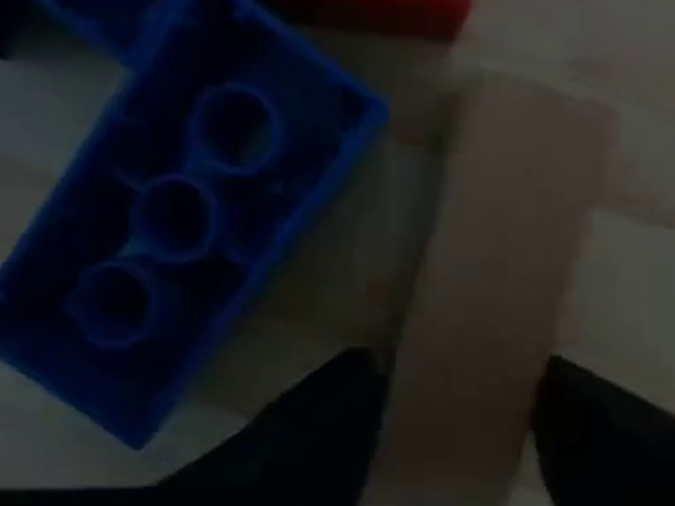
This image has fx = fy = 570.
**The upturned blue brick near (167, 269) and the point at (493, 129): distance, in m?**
0.055

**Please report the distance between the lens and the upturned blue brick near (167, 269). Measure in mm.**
94

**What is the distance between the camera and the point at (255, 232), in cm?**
9.0

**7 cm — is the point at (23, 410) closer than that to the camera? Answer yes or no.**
no

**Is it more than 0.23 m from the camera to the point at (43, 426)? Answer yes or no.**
no

